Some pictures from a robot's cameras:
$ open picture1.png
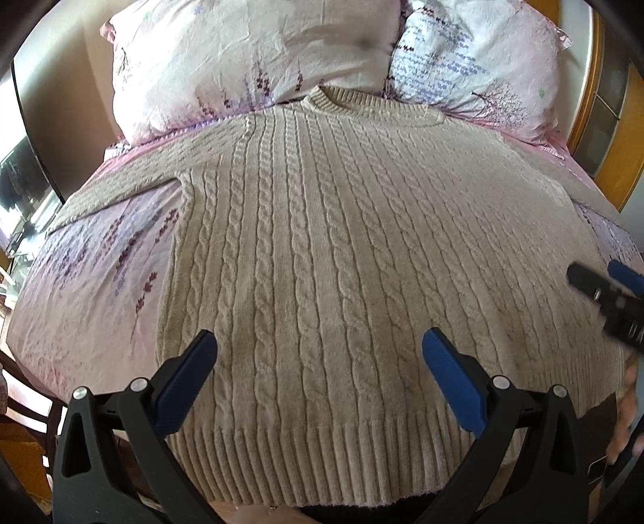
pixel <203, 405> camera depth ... 107 millimeters
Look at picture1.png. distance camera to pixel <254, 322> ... 138 millimeters
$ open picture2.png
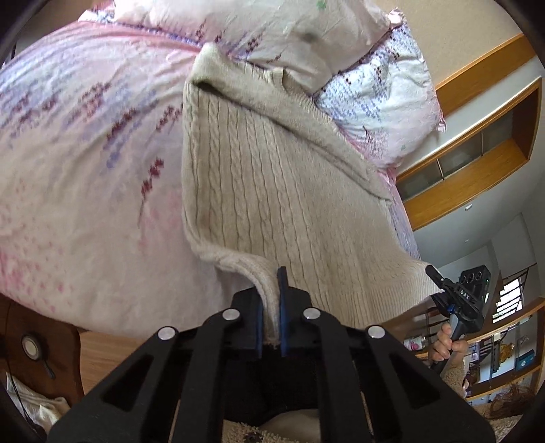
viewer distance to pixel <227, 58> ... 284 millimeters
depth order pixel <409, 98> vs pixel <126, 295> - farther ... pixel <409, 98>
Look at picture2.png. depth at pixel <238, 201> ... 178 millimeters
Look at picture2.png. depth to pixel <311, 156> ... 312 millimeters
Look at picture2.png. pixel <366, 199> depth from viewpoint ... 401 millimeters
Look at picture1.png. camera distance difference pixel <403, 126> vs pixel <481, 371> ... 235 millimeters
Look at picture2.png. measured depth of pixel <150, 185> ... 137 millimeters
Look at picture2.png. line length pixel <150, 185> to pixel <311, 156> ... 244 millimeters
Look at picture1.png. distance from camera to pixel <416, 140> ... 274 millimeters
